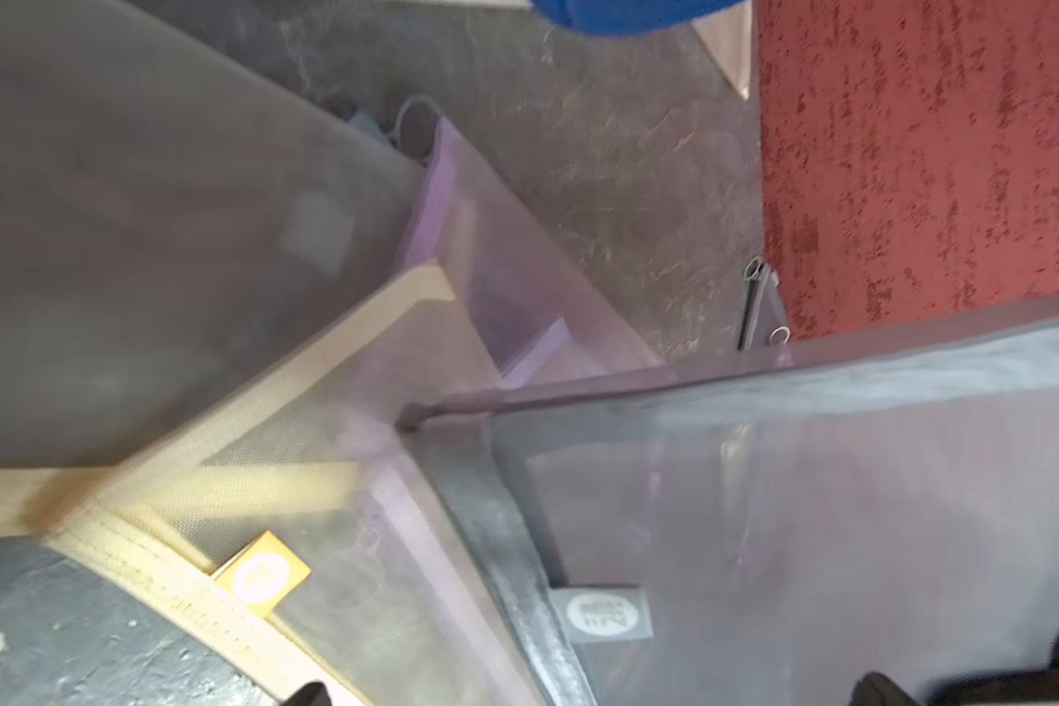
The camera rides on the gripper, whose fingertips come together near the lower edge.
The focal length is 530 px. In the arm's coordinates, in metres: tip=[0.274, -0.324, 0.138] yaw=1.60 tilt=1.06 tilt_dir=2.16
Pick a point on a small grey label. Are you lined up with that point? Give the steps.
Small grey label: at (603, 613)
Where the gripper would land if it went straight down: (270, 586)
Gap right in the image ≈ 0.013 m
Gap up in the image ≈ 0.010 m (measured parallel to the ground, though from here the point appears below the landing spot)
Image right, in the arm's axes = (cos(yaw), sin(yaw)) = (cos(1.60), sin(1.60)) = (-0.029, 1.000)
Image up, in the arm's axes = (-sin(yaw), cos(yaw)) = (-1.000, -0.029)
Move = gap right × image right + gap up × image up = 0.013 × (-0.029, 1.000) + 0.010 × (-1.000, -0.029) = (-0.010, 0.013) m
Target = tip + move = (0.274, -0.324) + (-0.010, 0.013) = (0.264, -0.311) m
Distance to move = √((-0.010)² + 0.013²) = 0.016 m
Lined up (within 0.02 m)? 0.016 < 0.02, so yes
